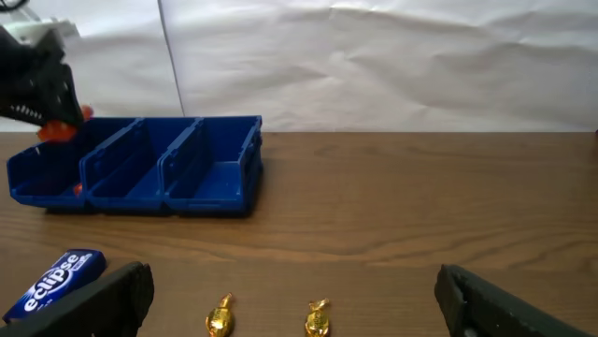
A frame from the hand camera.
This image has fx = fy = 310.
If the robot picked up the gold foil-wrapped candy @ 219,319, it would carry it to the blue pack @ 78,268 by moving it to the left in the frame.
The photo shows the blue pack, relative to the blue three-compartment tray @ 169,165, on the left.
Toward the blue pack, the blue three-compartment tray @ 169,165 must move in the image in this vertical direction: down.
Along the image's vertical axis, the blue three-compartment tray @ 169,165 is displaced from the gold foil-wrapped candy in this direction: up.
